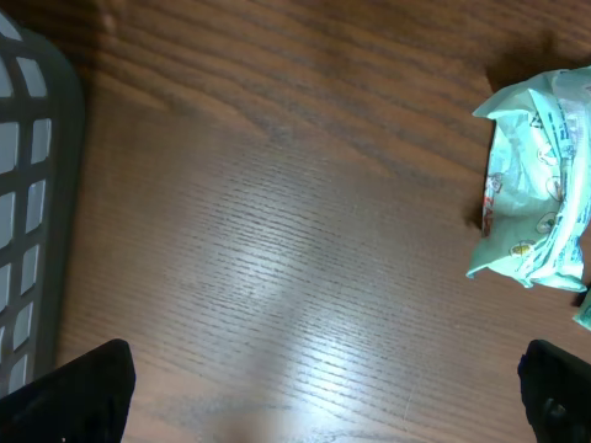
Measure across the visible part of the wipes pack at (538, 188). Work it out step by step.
Actual size ≈ 11.3 cm
Opposite edges: (528, 287), (551, 72)
Size in pixels = sqrt((551 - 528)^2 + (287 - 72)^2) = 216 px
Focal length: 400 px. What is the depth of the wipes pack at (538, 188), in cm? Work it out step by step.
Depth = focal length * actual size / size in pixels = 400 * 11.3 / 216 = 20.9 cm
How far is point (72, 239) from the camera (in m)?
0.262
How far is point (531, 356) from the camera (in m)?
0.088
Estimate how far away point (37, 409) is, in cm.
6.9
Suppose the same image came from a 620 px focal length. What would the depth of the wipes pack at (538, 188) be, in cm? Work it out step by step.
Depth = focal length * actual size / size in pixels = 620 * 11.3 / 216 = 32.4 cm
